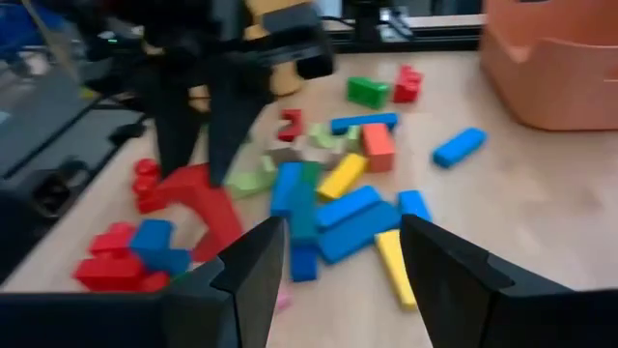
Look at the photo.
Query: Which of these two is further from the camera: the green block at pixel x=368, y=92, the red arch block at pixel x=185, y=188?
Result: the green block
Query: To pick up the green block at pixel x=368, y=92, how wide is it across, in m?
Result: 0.038m
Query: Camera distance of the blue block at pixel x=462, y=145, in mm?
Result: 383mm
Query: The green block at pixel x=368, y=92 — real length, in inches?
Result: 2.5in
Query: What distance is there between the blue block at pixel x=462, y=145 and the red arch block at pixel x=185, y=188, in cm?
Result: 32.9cm
